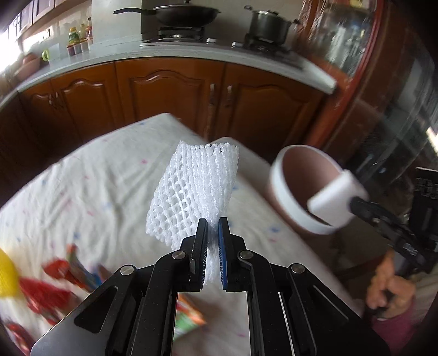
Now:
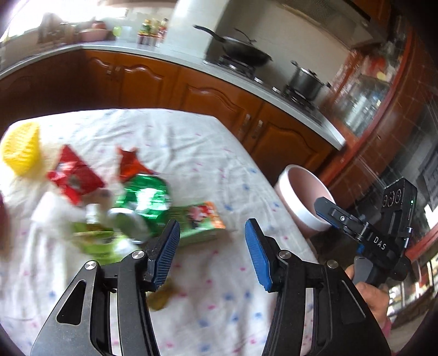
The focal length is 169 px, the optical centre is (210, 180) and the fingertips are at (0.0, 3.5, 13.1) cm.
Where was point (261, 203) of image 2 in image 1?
[252, 238]
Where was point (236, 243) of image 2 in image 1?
[228, 312]
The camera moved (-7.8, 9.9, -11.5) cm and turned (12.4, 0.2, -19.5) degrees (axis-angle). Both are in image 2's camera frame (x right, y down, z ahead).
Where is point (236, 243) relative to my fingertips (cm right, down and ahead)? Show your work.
In image 1: (228, 312)
Lens distortion: too large to triangulate
Depth ≈ 23.7 cm
Right of the camera ≈ 3.8 cm
Down from the camera ≈ 9.3 cm
Offset = (right, down, depth) - fingertips = (3.8, 9.3, 23.7) - (0.0, 3.5, 13.1) = (3.8, 5.8, 10.6) cm
If I closed now, would that point be between the fingertips? no
